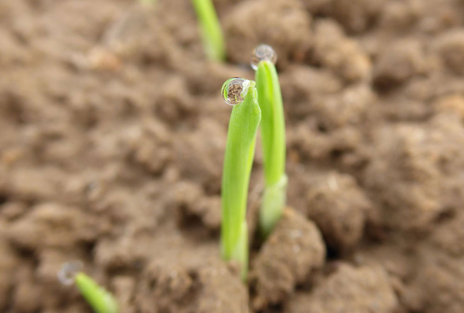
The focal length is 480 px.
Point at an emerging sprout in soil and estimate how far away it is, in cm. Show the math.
Location: (237, 168)
Edge pixels: (241, 276), (243, 79)
Apparent span = sqrt((243 - 241)^2 + (276 - 79)^2) = 197 px
Physical span ≈ 2.4 cm
Depth = focal length * physical span / apparent span = 480 * 2.4 / 197 = 5.8 cm
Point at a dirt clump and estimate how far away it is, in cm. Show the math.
Location: (338, 209)
Edge pixels: (326, 174), (350, 247)
Apparent span = sqrt((350 - 326)^2 + (247 - 174)^2) = 77 px
Physical span ≈ 1.3 cm
Depth = focal length * physical span / apparent span = 480 * 1.3 / 77 = 8.1 cm
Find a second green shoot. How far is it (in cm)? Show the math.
Location: (271, 137)
Edge pixels: (267, 46), (268, 233)
Apparent span = sqrt((268 - 267)^2 + (233 - 46)^2) = 187 px
Physical span ≈ 2.5 cm
Depth = focal length * physical span / apparent span = 480 * 2.5 / 187 = 6.4 cm
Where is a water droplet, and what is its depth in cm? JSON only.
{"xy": [235, 90], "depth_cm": 5.0}
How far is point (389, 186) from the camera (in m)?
0.079
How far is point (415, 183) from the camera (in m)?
0.076
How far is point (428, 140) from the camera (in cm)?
7.9
